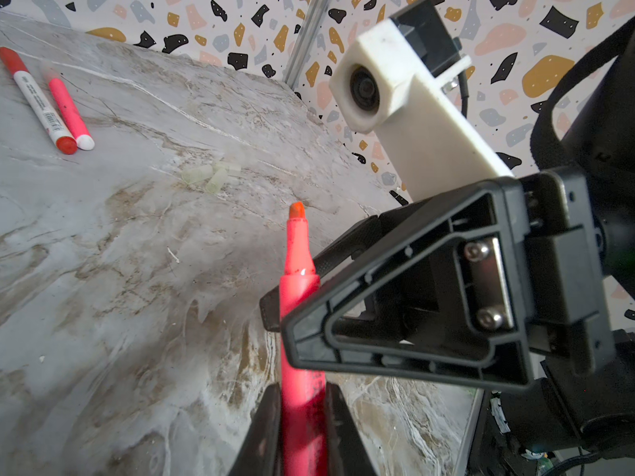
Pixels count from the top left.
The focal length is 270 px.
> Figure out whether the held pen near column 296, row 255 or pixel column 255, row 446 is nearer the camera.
Pixel column 255, row 446
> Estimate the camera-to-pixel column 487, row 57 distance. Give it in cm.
Roughly 52.7 centimetres
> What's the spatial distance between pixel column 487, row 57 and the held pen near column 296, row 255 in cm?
Roughly 62.7 centimetres
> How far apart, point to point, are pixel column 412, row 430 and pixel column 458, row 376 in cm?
Roughly 22.1 centimetres
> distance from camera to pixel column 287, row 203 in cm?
Roughly 39.1 centimetres
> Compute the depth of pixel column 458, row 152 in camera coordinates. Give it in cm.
Roughly 11.9 centimetres
